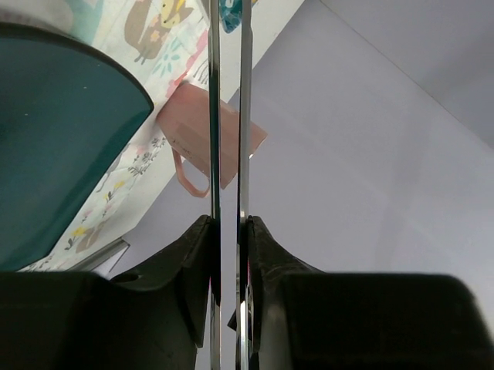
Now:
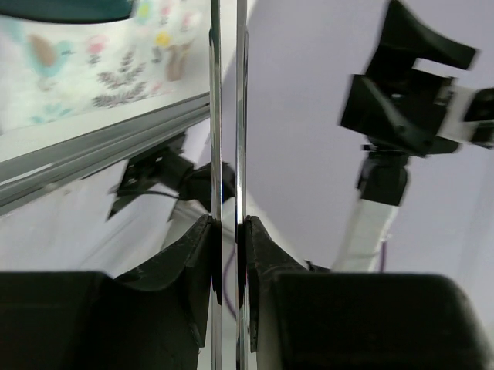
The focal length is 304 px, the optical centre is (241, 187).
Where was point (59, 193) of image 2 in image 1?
out of view
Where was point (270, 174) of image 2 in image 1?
hidden
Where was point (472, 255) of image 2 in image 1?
out of view
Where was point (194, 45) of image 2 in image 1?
[116, 214]
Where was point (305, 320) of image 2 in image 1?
on the gripper
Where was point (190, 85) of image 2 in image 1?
[105, 239]
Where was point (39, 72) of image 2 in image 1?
out of view
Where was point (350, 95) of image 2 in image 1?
moved
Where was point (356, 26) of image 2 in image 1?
[266, 197]
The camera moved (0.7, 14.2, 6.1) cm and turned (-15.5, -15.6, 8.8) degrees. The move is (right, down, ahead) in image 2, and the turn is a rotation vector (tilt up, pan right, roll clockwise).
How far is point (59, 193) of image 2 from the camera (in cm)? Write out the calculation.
In image 1: out of view, so can't triangulate
Depth ≈ 32.6 cm
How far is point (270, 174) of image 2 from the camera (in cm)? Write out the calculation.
In image 1: hidden, so can't triangulate
Depth ≈ 82.0 cm
